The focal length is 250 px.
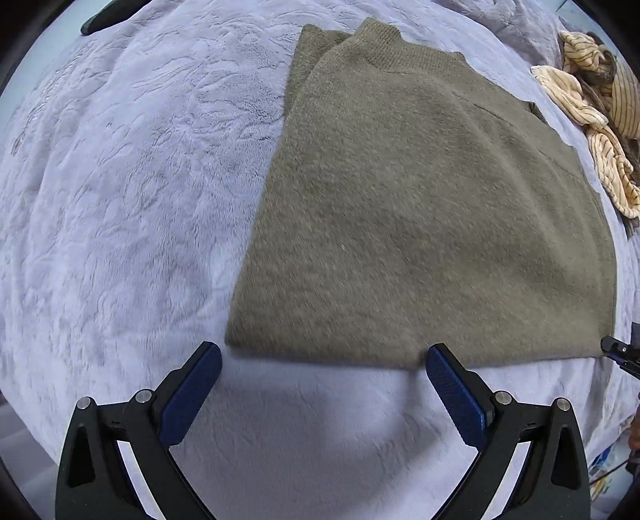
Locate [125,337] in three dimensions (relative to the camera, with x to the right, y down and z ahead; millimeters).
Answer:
(-113, 37, 106)

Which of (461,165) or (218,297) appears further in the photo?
(461,165)

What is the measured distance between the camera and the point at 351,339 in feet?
0.388

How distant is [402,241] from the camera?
12.8 centimetres

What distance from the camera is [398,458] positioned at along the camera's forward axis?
0.111m

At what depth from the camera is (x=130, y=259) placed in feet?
0.366

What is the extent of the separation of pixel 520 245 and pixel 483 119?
0.385 feet

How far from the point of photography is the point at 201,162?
0.122m

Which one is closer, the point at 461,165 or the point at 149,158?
the point at 149,158

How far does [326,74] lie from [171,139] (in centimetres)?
11.7

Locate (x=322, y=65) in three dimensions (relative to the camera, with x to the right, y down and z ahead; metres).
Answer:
(0.001, -0.155, 0.137)

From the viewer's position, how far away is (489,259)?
135 mm

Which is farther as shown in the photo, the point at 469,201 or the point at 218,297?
the point at 469,201

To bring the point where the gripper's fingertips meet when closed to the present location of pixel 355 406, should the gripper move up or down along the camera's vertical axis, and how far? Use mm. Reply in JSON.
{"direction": "down", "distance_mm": 35}

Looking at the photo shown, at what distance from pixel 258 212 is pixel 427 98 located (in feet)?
0.522

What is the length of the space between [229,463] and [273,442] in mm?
33

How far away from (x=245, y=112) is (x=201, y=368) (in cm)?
14.9

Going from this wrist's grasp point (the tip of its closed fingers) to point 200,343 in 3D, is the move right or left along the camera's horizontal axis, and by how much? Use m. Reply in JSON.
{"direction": "left", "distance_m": 0.062}

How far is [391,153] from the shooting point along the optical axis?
13.4cm

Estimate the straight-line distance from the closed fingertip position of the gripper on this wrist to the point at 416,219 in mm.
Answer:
85

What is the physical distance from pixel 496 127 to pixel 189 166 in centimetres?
25.6

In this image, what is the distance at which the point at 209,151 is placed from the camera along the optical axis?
0.405 ft

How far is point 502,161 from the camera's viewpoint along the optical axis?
0.150m

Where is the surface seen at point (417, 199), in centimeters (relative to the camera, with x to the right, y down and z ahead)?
(5.6, -4.3, 13.3)

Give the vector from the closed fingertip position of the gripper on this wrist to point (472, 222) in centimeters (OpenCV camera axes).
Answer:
(9.8, -6.7, 0.6)
